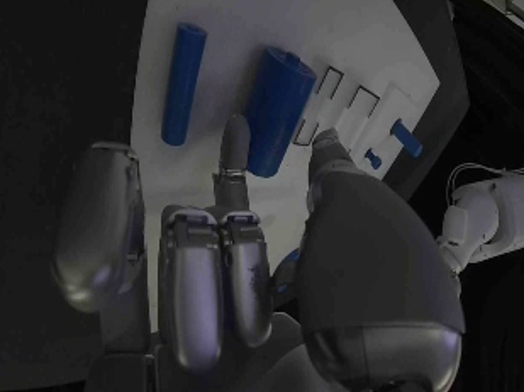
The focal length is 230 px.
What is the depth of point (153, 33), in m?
0.09
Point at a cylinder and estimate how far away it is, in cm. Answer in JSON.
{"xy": [284, 87], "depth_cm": 11.6}
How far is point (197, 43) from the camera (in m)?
0.09
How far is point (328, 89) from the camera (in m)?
0.16
